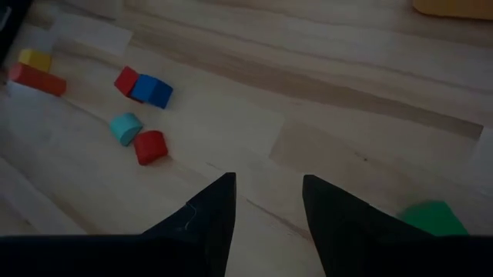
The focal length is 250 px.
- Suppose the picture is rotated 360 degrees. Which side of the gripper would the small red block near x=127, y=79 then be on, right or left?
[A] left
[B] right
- A
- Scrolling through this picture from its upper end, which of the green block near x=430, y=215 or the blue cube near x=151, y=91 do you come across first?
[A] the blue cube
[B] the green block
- A
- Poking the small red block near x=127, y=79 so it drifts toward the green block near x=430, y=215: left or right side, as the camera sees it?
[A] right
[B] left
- B
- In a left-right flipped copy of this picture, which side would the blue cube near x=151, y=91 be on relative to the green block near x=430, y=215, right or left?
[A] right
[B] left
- A
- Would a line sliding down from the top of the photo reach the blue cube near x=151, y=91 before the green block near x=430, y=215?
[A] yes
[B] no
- A
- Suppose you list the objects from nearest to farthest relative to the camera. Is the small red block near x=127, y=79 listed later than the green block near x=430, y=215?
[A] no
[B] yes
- B
